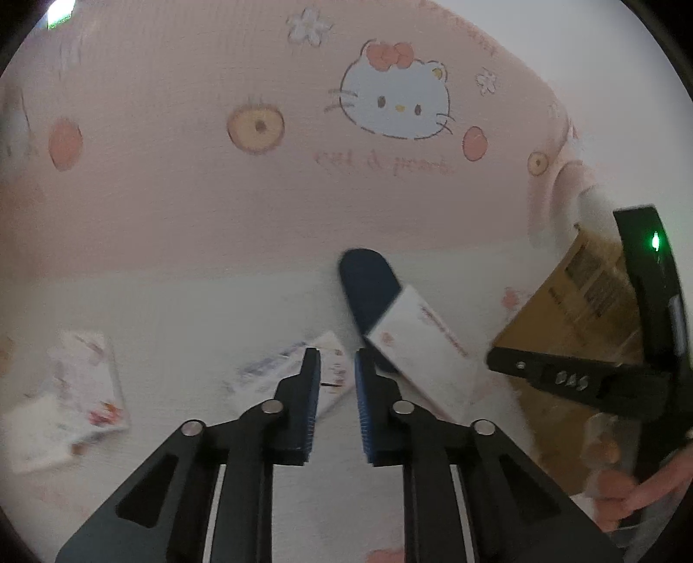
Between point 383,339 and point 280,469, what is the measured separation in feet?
0.477

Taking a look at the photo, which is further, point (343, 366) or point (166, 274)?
point (166, 274)

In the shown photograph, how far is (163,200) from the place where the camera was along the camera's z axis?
237mm

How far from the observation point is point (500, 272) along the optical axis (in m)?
0.402

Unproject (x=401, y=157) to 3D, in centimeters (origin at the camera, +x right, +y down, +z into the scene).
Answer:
(8.1, -18.3, 33.2)

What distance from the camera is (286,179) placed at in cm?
28.7

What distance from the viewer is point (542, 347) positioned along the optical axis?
0.736ft

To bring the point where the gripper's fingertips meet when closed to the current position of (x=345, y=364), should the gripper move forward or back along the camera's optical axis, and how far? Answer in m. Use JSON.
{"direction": "forward", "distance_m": 0.092}

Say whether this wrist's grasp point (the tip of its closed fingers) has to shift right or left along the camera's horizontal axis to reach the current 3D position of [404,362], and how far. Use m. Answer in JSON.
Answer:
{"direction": "right", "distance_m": 0.058}

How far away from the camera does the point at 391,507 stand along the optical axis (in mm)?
156

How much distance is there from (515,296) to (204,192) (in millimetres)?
467

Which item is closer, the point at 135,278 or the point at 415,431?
the point at 415,431

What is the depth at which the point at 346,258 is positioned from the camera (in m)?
0.302

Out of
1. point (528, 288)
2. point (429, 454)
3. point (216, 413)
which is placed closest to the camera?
point (429, 454)

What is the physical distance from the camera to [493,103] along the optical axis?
0.326m

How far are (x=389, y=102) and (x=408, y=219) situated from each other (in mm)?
172

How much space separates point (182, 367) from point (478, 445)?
0.229m

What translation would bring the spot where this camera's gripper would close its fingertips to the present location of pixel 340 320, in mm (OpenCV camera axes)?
(-3, -3, 141)

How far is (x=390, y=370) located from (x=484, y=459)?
18.7 centimetres

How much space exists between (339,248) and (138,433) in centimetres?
30.6

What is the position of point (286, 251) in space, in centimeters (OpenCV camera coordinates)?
(-6.9, -4.5, 31.3)

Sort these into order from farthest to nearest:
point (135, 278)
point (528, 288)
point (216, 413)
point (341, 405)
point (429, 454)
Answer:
1. point (528, 288)
2. point (135, 278)
3. point (341, 405)
4. point (216, 413)
5. point (429, 454)

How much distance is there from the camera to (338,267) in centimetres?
32.1

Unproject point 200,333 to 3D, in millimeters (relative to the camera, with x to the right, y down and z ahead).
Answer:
(-135, 42, 224)

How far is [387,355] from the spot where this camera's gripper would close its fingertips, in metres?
0.116

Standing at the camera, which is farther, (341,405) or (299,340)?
(299,340)

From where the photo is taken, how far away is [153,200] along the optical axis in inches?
9.15
